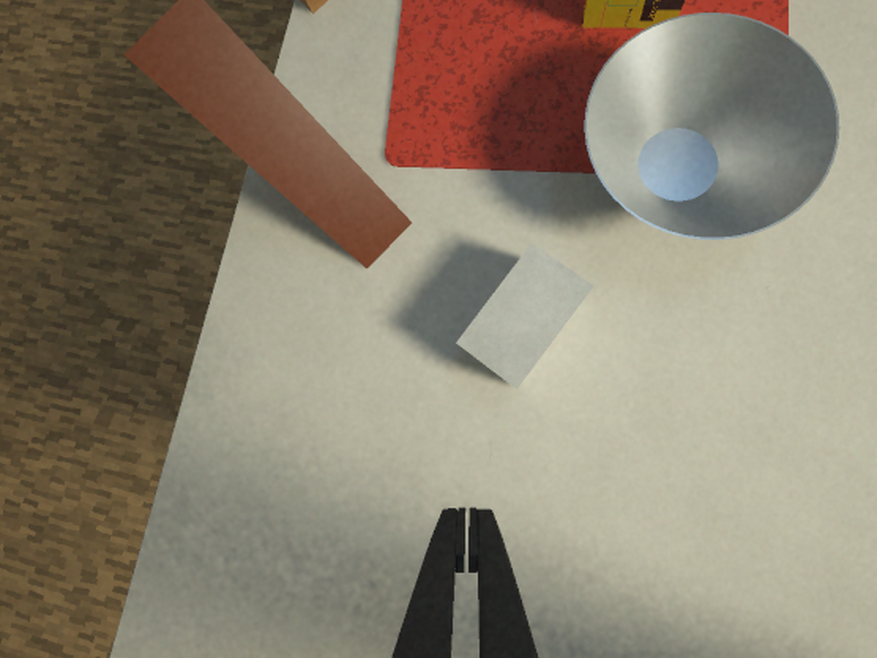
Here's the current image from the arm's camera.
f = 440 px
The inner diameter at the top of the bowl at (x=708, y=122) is 13.2 centimetres.
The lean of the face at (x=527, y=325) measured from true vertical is 90 deg.
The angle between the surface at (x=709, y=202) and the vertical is 41 deg.
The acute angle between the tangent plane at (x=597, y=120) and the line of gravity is 39 deg.
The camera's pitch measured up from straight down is 12 deg.
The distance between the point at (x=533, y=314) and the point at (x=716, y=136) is 17.3 centimetres.
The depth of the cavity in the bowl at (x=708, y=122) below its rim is 4.8 centimetres.
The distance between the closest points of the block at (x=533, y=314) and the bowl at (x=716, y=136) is 4.3 centimetres.
